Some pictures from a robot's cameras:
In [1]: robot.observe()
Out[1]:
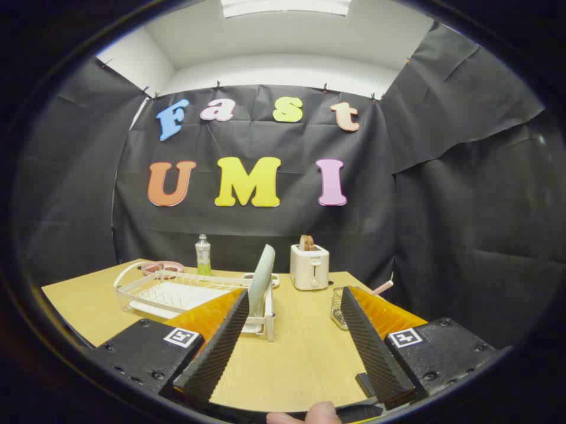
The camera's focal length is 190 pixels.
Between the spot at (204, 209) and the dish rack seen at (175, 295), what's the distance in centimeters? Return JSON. {"estimate_cm": 57.6}
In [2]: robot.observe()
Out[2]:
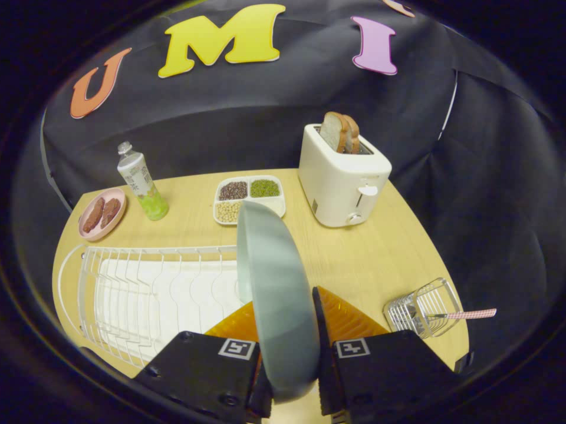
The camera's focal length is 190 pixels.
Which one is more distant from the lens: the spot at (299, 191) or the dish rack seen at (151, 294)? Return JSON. {"estimate": "spot at (299, 191)"}
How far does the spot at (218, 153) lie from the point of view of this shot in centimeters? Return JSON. {"estimate_cm": 54.7}
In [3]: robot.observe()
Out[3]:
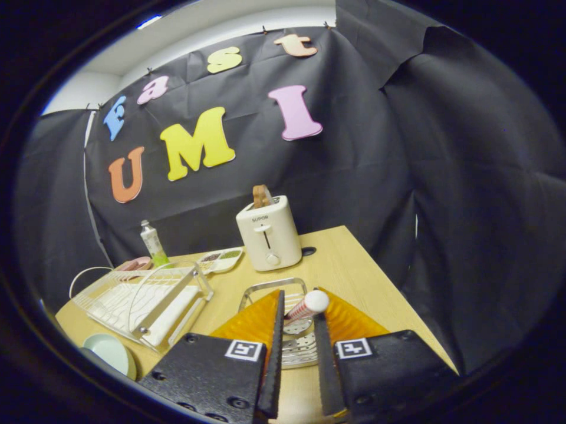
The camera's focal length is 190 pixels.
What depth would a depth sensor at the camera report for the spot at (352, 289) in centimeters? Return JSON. {"estimate_cm": 27.4}
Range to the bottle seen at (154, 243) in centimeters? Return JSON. {"estimate_cm": 51.6}
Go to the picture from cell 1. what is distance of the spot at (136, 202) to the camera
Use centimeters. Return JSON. {"estimate_cm": 88.3}
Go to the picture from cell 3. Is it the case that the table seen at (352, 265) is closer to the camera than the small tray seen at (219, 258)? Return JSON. {"estimate": true}
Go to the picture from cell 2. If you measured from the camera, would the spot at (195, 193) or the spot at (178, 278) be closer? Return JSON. {"estimate": "spot at (178, 278)"}
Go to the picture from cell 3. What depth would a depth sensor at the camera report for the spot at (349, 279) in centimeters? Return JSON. {"estimate_cm": 30.9}
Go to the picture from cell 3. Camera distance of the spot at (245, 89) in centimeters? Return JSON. {"estimate_cm": 64.7}
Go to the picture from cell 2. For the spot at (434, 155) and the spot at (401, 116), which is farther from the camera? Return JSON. {"estimate": "spot at (434, 155)"}
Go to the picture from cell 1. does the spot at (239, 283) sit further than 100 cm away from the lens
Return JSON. {"estimate": false}
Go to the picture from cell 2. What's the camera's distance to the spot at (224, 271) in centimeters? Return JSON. {"estimate_cm": 30.3}
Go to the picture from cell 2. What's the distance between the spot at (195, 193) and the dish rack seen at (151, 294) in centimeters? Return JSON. {"estimate_cm": 32.5}
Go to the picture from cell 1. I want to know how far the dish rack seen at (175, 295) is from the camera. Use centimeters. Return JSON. {"estimate_cm": 45.5}
